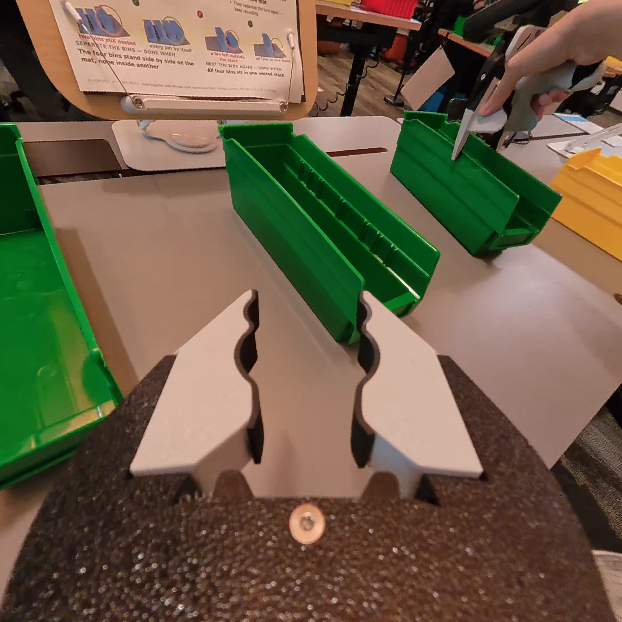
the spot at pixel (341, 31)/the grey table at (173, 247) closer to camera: the grey table at (173, 247)
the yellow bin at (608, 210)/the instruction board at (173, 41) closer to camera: the instruction board
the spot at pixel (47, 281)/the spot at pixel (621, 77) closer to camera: the spot at pixel (47, 281)
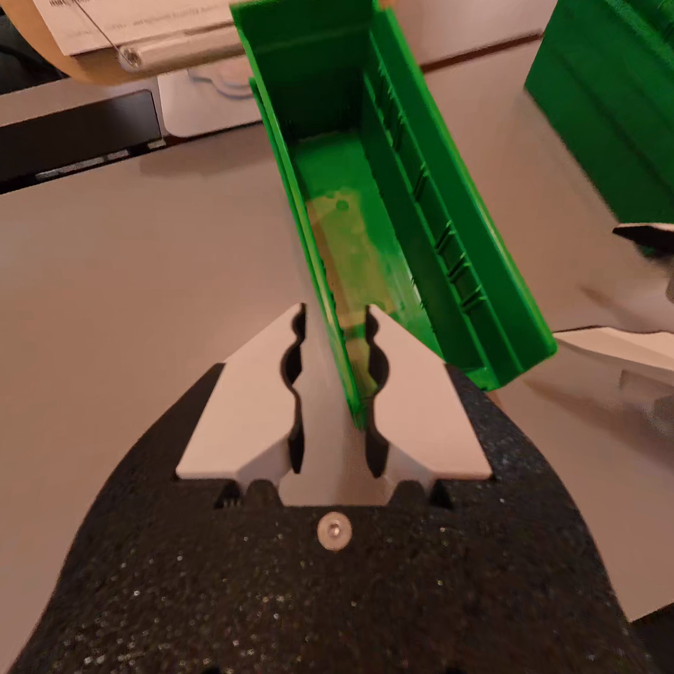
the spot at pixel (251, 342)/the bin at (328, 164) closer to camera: the spot at pixel (251, 342)
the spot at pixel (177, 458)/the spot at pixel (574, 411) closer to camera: the spot at pixel (177, 458)
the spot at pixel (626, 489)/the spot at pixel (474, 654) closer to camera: the spot at pixel (474, 654)
